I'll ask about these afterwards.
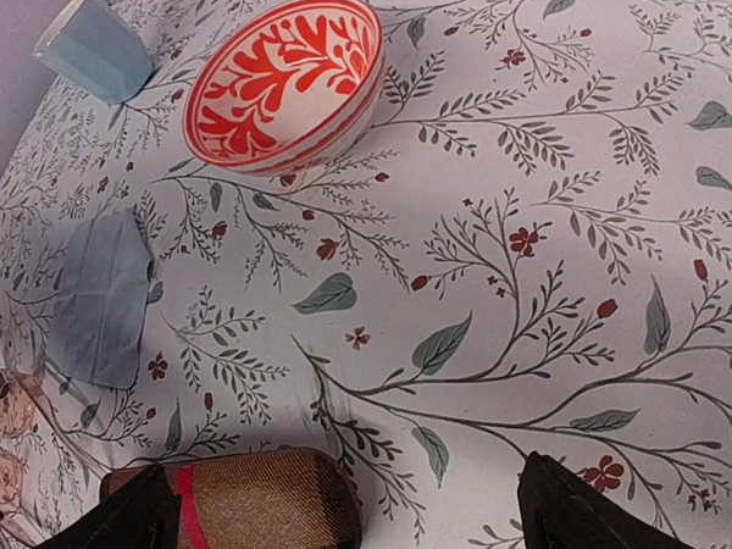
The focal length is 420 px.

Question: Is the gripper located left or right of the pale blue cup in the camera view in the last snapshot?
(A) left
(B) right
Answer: (B)

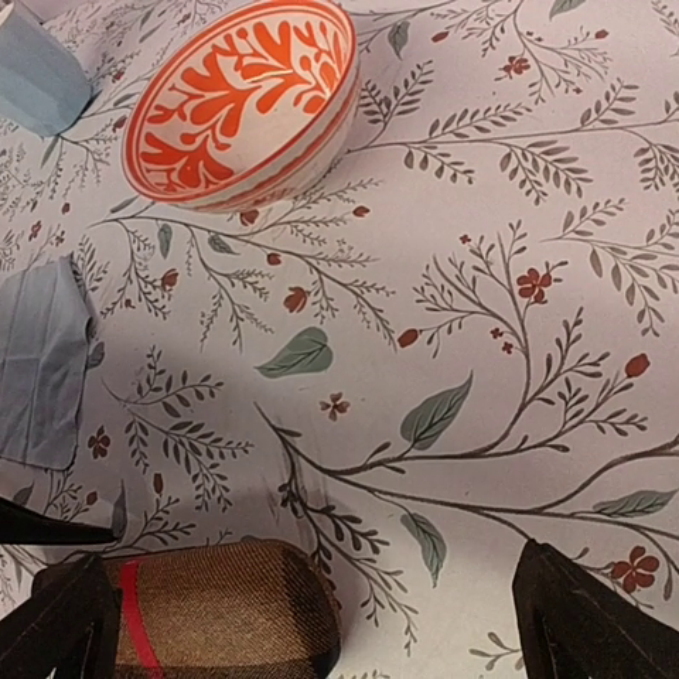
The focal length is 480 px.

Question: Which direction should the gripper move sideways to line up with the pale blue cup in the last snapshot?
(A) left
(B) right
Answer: (A)

